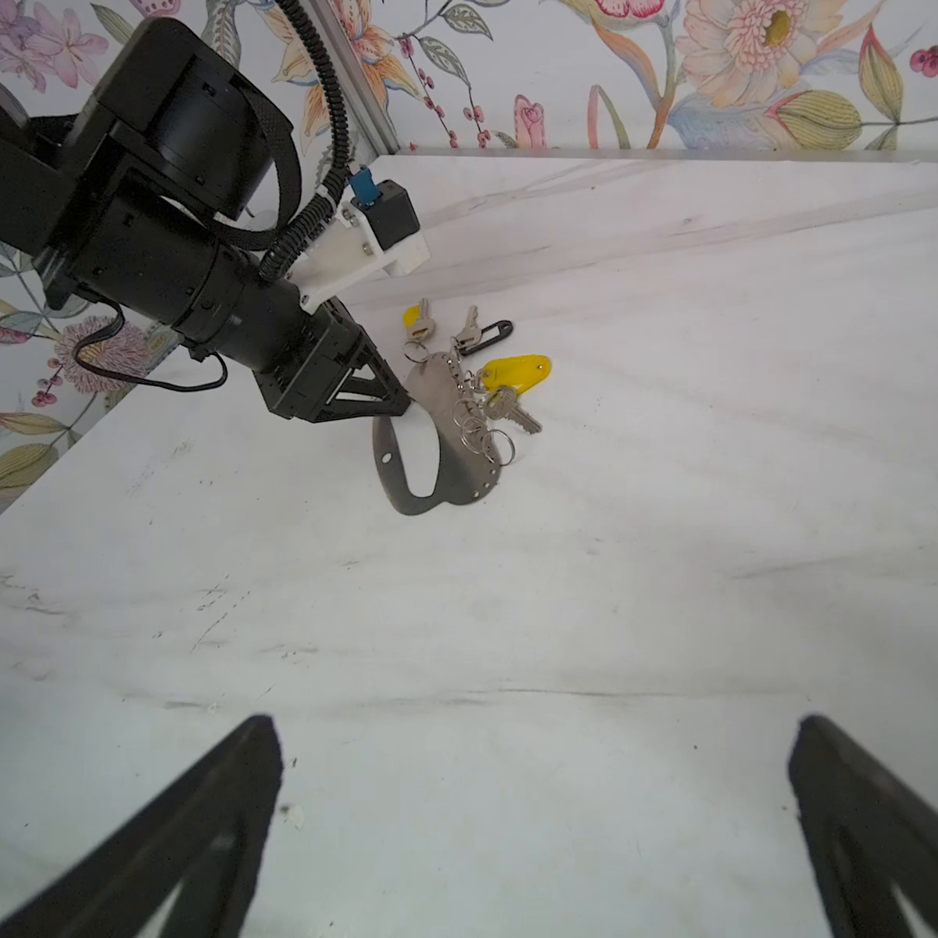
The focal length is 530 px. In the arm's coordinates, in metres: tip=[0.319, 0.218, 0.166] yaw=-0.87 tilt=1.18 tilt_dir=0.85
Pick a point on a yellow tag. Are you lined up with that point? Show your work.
Yellow tag: pixel (521, 373)
Spot straight below the gripper: (656, 831)
Error right in the image ~ -0.056 m
Error up in the image ~ 0.259 m
Image right, in the arm's axes = (cos(yaw), sin(yaw)) = (cos(-0.87), sin(-0.87)) = (0.645, -0.764)
Image up, in the arm's axes = (-sin(yaw), cos(yaw)) = (0.764, 0.645)
Move = error right * image right + error up * image up = -0.056 * (0.645, -0.764) + 0.259 * (0.764, 0.645) = (0.162, 0.210) m
Goal = tip + move = (0.319, 0.218) + (0.162, 0.210) = (0.481, 0.428) m
Length of the move = sqrt(0.162**2 + 0.210**2) = 0.265 m
Lined up (within 0.02 m)? 0.265 >= 0.02, so no
